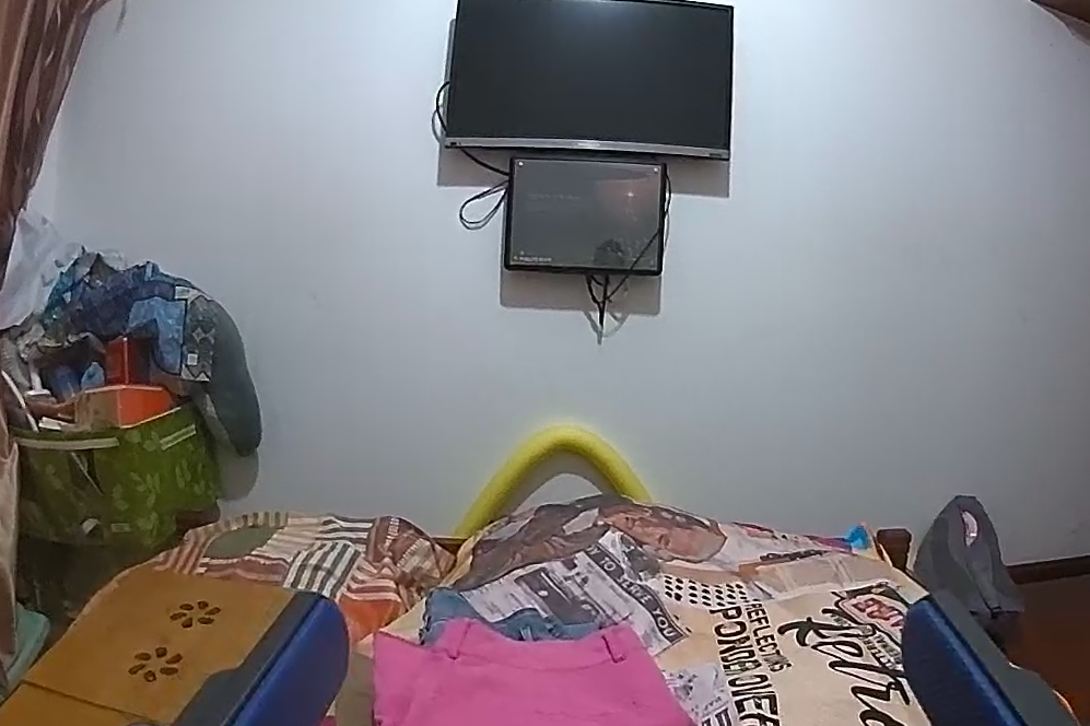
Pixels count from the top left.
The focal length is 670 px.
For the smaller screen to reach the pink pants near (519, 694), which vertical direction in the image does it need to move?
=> down
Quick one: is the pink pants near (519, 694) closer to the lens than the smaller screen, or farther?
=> closer
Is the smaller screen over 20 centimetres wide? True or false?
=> True
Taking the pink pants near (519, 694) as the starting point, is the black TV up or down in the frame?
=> up
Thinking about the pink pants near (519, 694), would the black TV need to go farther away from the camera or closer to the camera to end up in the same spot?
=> closer
